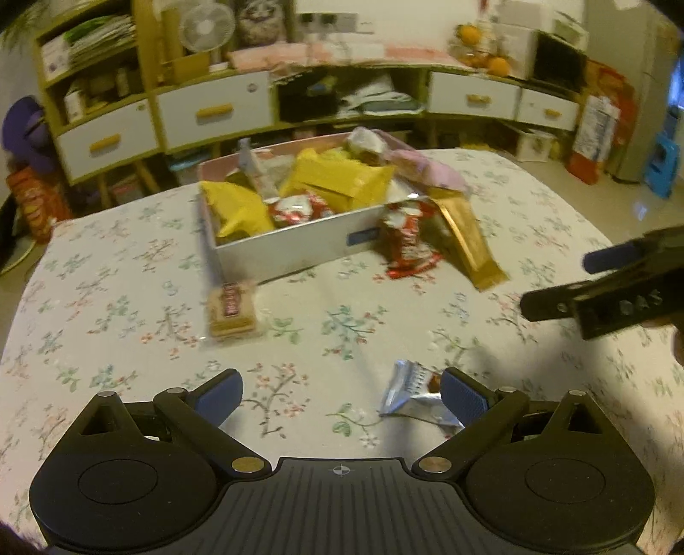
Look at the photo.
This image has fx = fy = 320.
depth of the point at <297, 287> (mm): 265
the point at <72, 290> camera range (mm): 265
distant one of the point at <319, 333>, the point at <165, 57>: point at <165, 57>
the point at <388, 177> range from camera (mm): 302
the point at <292, 255> camera distance (mm): 260
camera depth of the point at <259, 416> (mm): 188
